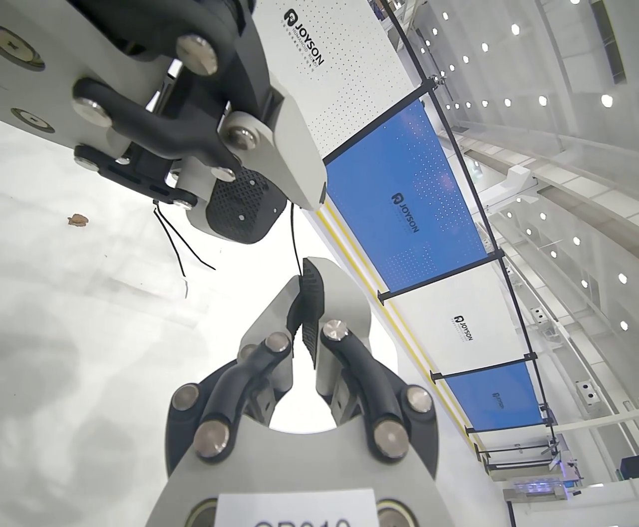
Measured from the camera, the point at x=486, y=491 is 295 cm away.
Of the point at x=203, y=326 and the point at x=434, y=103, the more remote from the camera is the point at x=434, y=103.
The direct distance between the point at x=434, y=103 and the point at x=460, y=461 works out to 357 cm.
